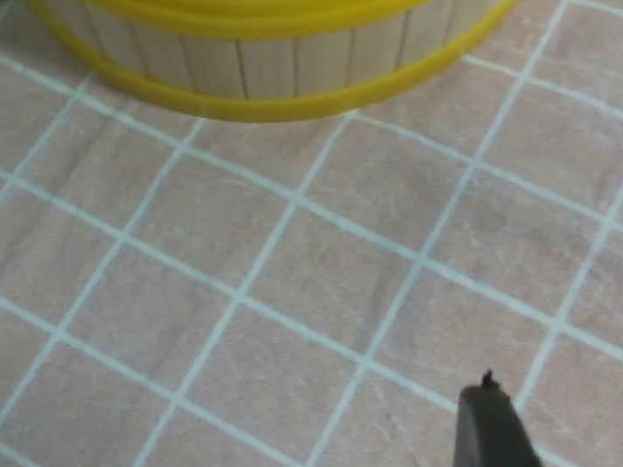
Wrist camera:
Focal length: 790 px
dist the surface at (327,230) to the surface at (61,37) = 127 mm.
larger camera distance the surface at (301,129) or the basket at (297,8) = The surface at (301,129).
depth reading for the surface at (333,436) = 251 mm.
